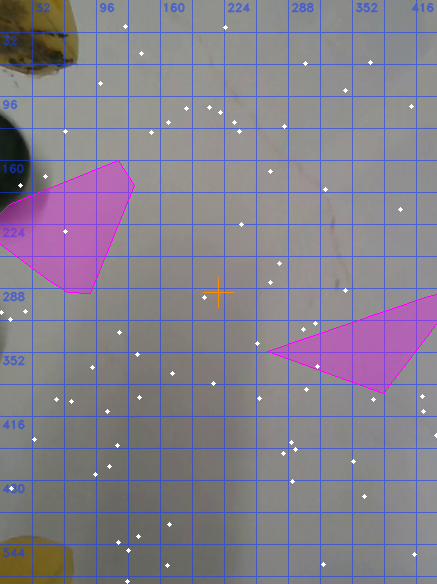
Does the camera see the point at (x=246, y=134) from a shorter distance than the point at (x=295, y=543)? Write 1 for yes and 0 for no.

0

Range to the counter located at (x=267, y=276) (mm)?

258 mm

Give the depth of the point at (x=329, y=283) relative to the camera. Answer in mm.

277 mm

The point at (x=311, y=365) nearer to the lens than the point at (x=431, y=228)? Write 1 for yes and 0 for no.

1

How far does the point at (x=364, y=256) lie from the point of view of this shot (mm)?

298 mm

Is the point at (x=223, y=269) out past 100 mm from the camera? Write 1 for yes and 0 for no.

1

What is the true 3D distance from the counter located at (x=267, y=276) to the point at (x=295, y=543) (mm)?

133 mm

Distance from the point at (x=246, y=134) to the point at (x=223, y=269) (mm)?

92 mm

